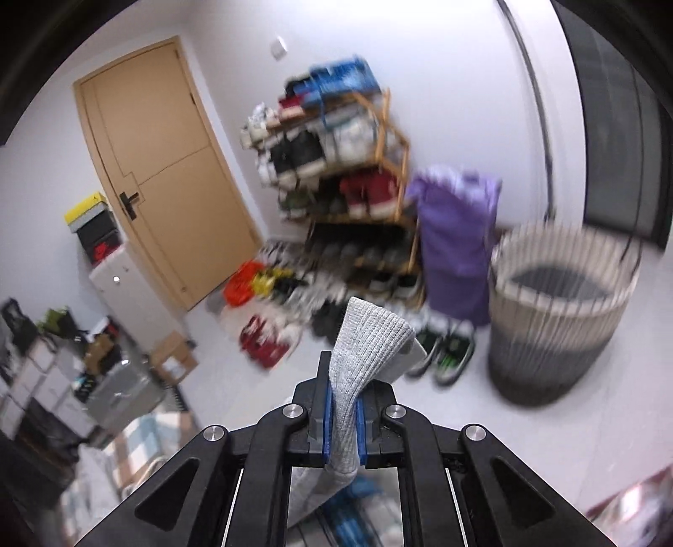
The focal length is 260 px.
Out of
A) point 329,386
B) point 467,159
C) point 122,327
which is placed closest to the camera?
point 329,386

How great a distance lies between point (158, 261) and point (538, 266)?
6.827 feet

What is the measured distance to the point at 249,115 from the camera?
1.264m

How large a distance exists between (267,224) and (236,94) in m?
1.061

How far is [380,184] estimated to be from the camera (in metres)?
0.820

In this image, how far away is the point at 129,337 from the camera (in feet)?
3.426

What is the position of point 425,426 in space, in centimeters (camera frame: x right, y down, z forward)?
(2.5, 4.1, 6.9)

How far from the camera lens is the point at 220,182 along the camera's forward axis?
5.501 feet

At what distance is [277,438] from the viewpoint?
6.4cm

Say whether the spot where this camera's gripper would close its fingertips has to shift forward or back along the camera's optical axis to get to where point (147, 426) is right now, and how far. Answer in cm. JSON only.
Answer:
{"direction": "forward", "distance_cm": 29.2}

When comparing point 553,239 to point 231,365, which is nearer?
point 553,239

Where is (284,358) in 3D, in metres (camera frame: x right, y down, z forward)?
(-0.266, 0.293, 1.093)

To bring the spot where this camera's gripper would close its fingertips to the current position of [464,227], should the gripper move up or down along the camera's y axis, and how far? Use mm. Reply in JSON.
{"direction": "up", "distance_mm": 219}

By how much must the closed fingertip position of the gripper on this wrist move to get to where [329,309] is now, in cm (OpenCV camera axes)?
(-6.4, 3.8, 97.8)

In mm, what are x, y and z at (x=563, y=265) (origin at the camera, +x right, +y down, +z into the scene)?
(672, -80, 587)

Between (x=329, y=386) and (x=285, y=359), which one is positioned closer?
(x=329, y=386)

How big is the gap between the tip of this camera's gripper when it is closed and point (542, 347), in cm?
53.5

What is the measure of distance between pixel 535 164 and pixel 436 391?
81.4 cm

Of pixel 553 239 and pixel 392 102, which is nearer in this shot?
pixel 553 239

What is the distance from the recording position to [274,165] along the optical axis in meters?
0.914

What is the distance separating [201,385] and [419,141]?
1.451m

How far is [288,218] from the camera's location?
1.151 metres

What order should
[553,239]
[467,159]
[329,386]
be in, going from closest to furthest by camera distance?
[329,386], [553,239], [467,159]

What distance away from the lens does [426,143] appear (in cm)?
81.8

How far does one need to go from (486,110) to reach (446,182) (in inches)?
12.96

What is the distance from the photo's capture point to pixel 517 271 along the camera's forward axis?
2.042 feet
